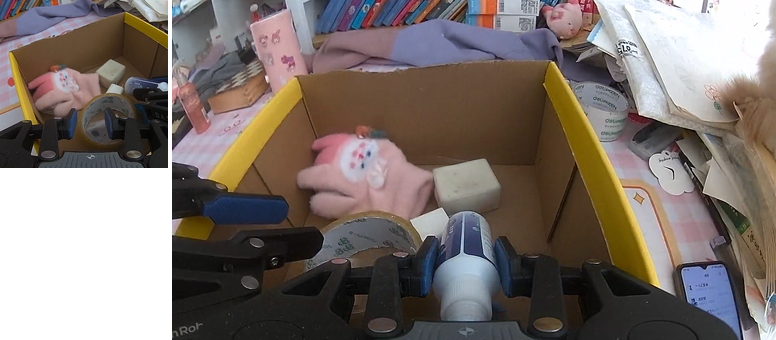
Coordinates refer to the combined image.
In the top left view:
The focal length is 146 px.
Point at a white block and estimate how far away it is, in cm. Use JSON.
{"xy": [111, 71], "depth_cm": 28.0}
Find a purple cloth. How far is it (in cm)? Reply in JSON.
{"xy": [44, 20], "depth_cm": 48.0}
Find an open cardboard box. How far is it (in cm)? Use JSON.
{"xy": [159, 33], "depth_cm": 22.2}
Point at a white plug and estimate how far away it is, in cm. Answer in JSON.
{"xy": [114, 89], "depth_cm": 25.3}
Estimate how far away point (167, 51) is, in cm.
22.4
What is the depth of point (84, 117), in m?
0.205
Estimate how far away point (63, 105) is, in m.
0.230
